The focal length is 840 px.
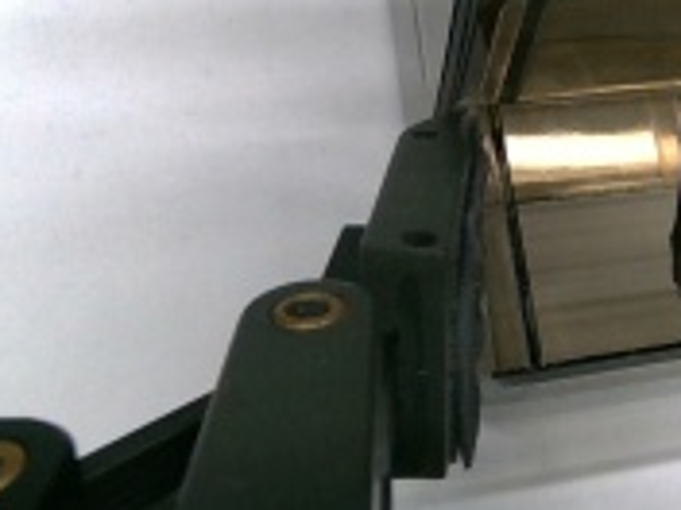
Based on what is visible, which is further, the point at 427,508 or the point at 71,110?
the point at 71,110

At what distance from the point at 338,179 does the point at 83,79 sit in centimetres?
4.7

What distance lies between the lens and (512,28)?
8.2 cm

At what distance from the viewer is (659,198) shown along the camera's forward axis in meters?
0.145

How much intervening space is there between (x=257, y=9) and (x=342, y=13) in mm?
15

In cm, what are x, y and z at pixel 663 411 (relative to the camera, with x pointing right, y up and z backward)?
(5.3, -2.6, -13.4)

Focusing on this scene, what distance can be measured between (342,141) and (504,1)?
75mm

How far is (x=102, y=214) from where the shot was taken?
149 mm

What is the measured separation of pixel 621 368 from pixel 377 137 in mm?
59

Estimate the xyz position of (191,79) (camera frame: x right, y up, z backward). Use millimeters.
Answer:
(-25, 31, -155)

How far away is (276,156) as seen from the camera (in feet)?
0.494

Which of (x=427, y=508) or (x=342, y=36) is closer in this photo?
(x=427, y=508)

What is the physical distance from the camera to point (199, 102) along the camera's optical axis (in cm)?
15.4

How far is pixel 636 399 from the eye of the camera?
13.5 centimetres

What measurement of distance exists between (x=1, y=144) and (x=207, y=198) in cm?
3.4

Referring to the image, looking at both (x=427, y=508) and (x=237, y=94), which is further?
(x=237, y=94)

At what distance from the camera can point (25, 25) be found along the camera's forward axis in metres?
0.158

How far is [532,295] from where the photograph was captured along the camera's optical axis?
141 millimetres

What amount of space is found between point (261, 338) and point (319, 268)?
0.074 m

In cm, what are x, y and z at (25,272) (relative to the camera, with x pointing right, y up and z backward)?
(-4.8, -0.2, -14.7)

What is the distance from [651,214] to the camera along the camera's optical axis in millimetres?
144
